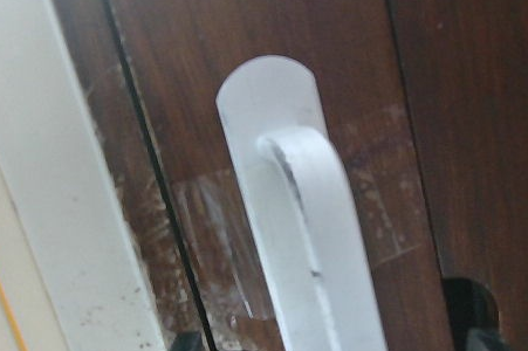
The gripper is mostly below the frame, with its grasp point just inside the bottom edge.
The left/right displacement of the handle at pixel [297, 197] relative to the tool tip is 1.1 cm left.
The distance between the lens and the handle is 14.6 cm.
In the wrist camera frame, the gripper points at the handle by going up.
